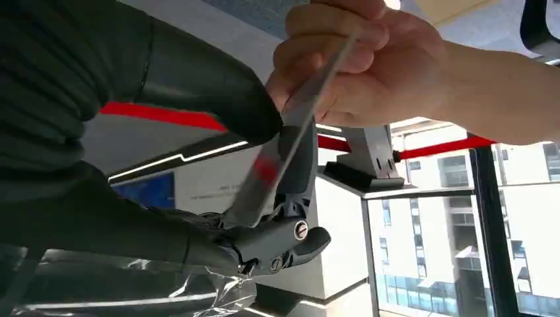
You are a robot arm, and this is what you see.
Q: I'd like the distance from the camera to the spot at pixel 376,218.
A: 3517mm
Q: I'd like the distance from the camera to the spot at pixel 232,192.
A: 3792mm
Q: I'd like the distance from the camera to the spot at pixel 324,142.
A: 1114mm
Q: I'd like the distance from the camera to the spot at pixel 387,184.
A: 1123mm
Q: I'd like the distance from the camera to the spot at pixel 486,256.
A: 2634mm
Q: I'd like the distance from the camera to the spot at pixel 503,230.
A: 2578mm
